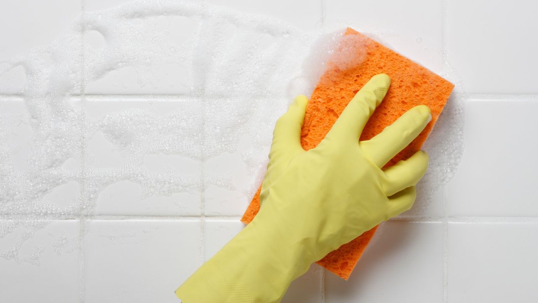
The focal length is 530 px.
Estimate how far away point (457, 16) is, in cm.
50.0
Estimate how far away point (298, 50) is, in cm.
50.5
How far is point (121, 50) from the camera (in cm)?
51.2
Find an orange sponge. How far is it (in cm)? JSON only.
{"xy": [383, 116], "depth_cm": 46.2}
